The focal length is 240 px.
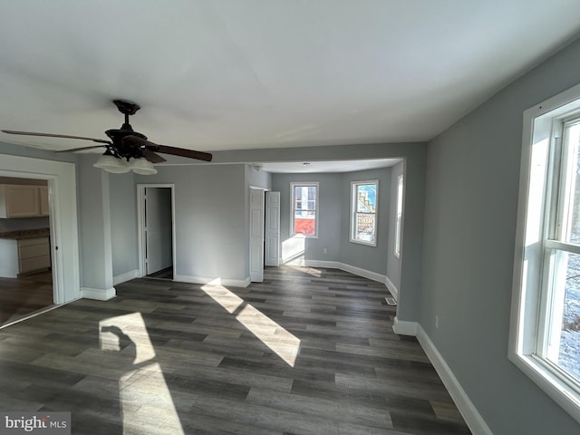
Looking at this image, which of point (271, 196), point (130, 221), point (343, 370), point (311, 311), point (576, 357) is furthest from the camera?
point (271, 196)

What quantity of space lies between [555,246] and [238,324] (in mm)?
3194

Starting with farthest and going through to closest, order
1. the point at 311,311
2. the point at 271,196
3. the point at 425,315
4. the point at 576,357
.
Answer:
the point at 271,196, the point at 311,311, the point at 425,315, the point at 576,357

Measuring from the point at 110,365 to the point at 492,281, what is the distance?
348 centimetres

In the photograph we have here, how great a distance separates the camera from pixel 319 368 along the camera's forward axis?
7.96ft

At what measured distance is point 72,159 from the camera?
3865 millimetres

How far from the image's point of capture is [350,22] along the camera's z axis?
3.41ft

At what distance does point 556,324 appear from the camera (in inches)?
50.4

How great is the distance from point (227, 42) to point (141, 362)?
117 inches

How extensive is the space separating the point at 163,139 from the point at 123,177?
2409 millimetres

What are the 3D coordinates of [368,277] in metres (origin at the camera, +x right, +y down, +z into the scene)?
(1.79, 1.38, 5.44)

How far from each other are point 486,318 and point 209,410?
2.22 meters

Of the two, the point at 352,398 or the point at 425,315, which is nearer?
the point at 352,398

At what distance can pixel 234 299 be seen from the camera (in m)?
4.09

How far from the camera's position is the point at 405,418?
1.87 m

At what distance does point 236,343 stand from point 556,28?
136 inches

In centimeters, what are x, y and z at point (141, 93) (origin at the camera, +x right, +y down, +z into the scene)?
(-109, -91, 175)

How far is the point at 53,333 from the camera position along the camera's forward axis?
2.96 metres

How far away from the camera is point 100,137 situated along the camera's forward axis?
9.76ft

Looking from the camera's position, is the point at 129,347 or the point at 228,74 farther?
the point at 129,347

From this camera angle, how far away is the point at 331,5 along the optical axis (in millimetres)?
958

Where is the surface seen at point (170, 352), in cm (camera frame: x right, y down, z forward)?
(-132, 150, 263)

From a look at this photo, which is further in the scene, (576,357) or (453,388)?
(453,388)
